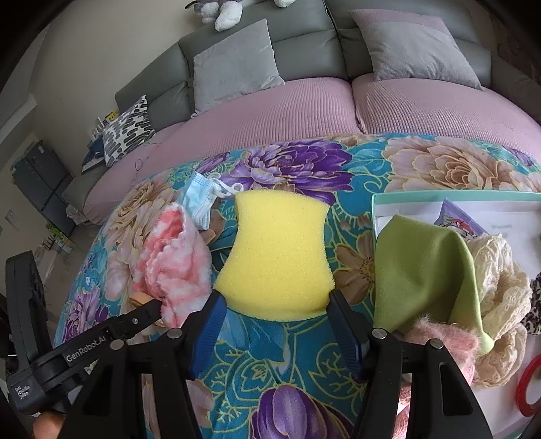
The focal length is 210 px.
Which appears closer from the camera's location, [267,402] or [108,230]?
[267,402]

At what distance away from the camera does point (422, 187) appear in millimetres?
182

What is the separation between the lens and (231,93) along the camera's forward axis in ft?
2.02

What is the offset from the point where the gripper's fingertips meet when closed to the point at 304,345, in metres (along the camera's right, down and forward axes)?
(0.022, 0.046, 0.015)

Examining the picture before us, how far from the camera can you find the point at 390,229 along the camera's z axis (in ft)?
0.41

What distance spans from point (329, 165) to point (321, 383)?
0.785 feet

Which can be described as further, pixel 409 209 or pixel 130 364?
pixel 409 209

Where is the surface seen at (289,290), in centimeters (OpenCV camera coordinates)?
(0.9, 2.9, 11.4)

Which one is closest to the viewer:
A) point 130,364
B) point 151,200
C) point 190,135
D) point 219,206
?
point 130,364

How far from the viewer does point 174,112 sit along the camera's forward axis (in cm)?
88.7

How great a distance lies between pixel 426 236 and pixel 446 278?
0.089ft

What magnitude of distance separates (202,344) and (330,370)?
0.329ft

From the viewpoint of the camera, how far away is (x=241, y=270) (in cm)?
12.1

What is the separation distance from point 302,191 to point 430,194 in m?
0.14

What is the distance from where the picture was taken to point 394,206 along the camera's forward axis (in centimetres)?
16.5

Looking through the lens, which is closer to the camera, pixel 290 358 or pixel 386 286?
pixel 386 286

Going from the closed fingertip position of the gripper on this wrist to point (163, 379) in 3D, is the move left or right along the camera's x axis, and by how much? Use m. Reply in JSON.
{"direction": "left", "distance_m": 0.037}

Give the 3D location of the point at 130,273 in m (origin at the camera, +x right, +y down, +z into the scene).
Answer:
(-0.226, 0.054, 0.266)

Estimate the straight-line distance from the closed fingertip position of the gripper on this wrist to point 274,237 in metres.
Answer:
0.04

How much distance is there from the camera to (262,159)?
1.003 ft

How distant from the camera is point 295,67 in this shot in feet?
1.98

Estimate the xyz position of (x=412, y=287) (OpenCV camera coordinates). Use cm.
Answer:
(7.8, 2.8, 9.6)

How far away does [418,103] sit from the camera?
0.29 meters

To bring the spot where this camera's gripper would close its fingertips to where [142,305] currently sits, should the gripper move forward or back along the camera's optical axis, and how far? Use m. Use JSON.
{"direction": "forward", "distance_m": 0.020}

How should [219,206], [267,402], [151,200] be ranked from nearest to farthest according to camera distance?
[267,402] → [219,206] → [151,200]

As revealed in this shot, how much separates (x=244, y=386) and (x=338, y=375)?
7.6 cm

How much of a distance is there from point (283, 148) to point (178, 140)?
455mm
